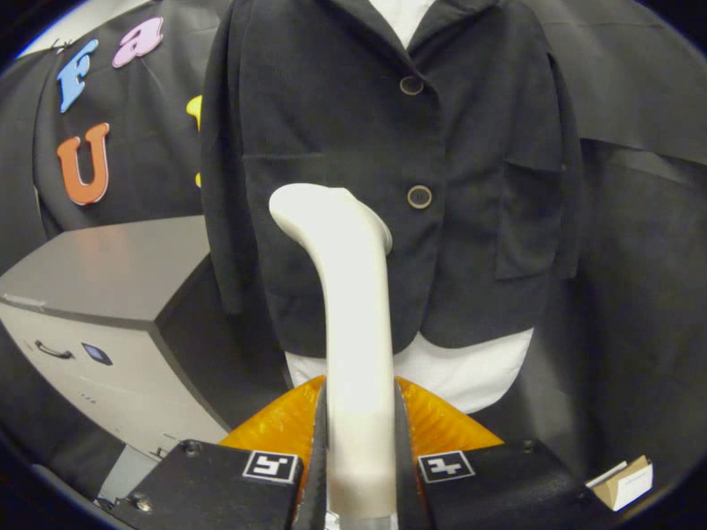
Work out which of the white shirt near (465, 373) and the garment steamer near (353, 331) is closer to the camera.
The garment steamer, by the look of it.
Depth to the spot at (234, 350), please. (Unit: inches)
I'd say 15.5 in.
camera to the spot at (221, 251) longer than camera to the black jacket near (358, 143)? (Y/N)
Y
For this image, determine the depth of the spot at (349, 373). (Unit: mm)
Around 117 mm.
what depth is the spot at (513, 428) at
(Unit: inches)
Estimated at 31.4 in.
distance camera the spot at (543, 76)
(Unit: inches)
The depth is 8.7 in.
